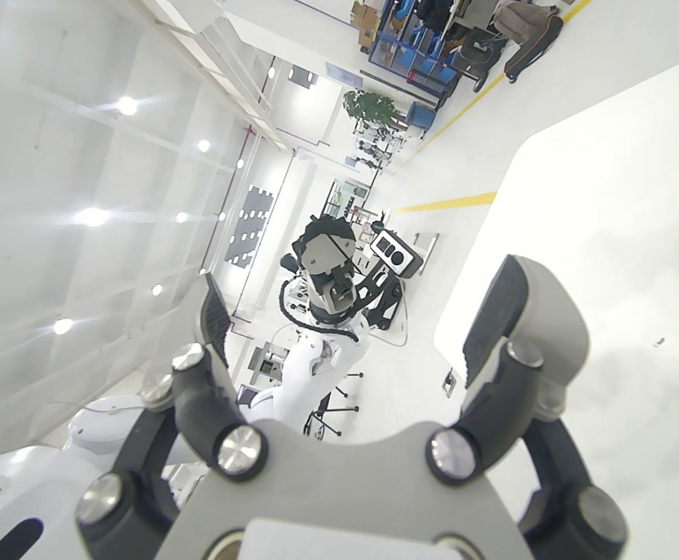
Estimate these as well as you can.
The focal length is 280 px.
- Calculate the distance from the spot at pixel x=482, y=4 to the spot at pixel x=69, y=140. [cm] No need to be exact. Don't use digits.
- six hundred nine centimetres
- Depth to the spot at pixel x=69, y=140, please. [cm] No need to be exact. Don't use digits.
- four hundred twenty-six centimetres
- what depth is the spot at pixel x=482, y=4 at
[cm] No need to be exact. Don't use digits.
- two hundred ninety-two centimetres
